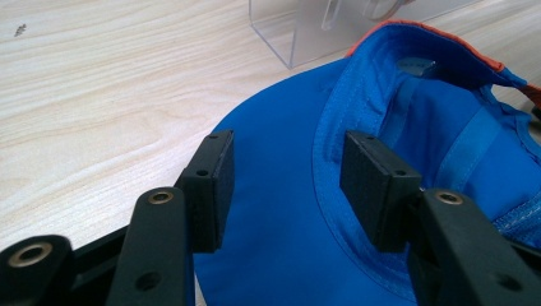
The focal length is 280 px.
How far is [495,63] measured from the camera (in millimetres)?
170

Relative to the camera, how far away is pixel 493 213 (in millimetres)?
126

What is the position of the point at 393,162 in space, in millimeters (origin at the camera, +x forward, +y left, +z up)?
(82, -37, -3)

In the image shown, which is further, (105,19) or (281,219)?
(105,19)

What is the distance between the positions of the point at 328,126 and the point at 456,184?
0.07 m

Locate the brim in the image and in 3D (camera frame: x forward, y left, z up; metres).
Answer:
(274,211), at (0.141, -0.002, -0.029)

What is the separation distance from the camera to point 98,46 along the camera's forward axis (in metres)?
0.22

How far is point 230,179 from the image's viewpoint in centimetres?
9.9

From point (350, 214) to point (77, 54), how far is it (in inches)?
8.99

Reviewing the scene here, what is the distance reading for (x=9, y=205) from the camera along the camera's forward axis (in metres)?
0.15

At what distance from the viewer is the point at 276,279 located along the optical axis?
5.21 inches

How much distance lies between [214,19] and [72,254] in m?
0.23

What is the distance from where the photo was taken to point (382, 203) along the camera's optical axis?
3.05 inches

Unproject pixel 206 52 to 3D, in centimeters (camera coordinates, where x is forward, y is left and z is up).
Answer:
(22.1, 5.2, 8.0)

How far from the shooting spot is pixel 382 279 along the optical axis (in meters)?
0.14

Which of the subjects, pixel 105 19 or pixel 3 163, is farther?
pixel 105 19

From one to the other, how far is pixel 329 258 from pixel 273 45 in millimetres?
170

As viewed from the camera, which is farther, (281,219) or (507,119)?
(507,119)
